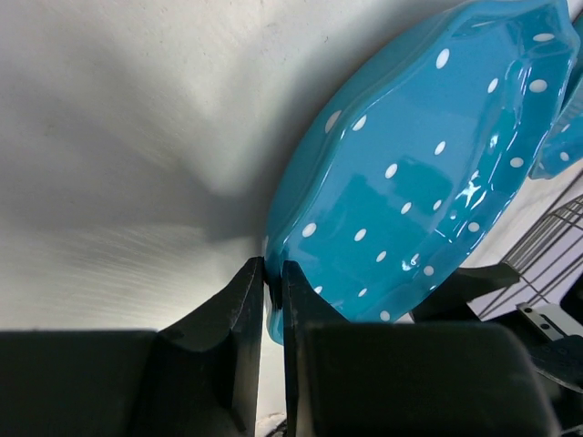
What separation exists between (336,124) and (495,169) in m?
0.155

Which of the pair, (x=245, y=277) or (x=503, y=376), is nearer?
(x=503, y=376)

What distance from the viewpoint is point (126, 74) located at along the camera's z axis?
87 mm

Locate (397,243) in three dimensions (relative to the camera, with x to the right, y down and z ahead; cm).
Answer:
(6.7, 1.2, 21.8)

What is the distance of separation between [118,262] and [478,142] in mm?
192

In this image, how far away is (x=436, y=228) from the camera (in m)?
0.233

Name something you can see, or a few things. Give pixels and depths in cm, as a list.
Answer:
- plate (419,172): 18.3 cm

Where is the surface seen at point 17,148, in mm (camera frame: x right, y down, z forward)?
(-65, -18, 85)

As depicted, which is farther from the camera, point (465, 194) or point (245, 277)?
point (465, 194)

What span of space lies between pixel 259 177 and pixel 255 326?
0.183 feet

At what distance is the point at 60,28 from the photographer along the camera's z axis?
0.244ft

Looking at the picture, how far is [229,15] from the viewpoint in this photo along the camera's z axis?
91 mm

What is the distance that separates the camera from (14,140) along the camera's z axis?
0.275ft

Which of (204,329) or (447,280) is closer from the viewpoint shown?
(204,329)

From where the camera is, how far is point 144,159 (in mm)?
106

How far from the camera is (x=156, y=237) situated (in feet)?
0.427

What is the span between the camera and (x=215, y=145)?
0.117 meters

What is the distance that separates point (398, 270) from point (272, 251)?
13.3 cm
